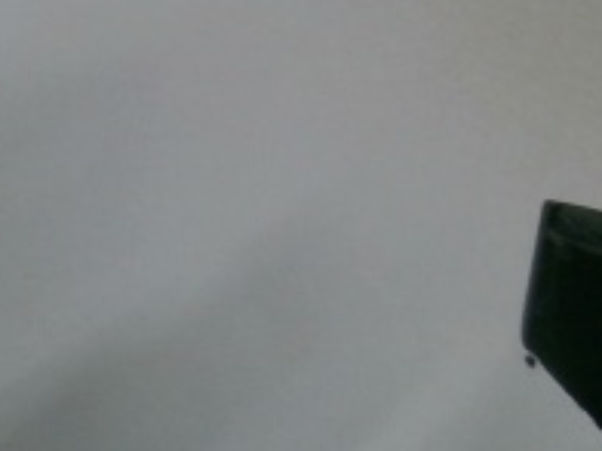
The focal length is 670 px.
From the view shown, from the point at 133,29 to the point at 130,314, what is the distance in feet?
0.30

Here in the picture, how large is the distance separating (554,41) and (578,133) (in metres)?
0.04

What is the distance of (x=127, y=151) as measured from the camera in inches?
6.50

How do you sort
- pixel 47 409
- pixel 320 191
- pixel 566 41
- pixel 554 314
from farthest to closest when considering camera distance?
pixel 566 41, pixel 320 191, pixel 47 409, pixel 554 314

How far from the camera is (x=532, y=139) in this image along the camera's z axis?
207mm

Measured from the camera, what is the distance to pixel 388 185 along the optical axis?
0.598 feet

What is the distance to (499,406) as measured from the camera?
156mm

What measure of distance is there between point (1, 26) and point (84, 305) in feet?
0.30

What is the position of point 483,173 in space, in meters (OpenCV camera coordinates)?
(0.048, -0.014, 0.194)

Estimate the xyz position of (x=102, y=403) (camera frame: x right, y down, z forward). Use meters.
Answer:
(-0.040, 0.036, 0.130)

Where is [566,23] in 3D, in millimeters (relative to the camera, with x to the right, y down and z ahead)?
(87, -69, 244)

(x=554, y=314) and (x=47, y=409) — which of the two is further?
(x=47, y=409)

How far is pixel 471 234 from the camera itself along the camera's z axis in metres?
0.18

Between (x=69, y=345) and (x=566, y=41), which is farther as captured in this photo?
(x=566, y=41)

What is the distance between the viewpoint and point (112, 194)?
0.515ft

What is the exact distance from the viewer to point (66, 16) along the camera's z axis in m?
0.18

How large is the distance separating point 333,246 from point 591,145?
91 millimetres

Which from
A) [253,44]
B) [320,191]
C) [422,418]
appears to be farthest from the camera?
[253,44]

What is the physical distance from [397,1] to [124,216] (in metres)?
0.13

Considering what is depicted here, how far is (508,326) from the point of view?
0.17m

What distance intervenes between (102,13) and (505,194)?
12.4 centimetres

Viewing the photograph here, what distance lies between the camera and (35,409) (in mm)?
125

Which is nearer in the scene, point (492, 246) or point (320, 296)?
point (320, 296)
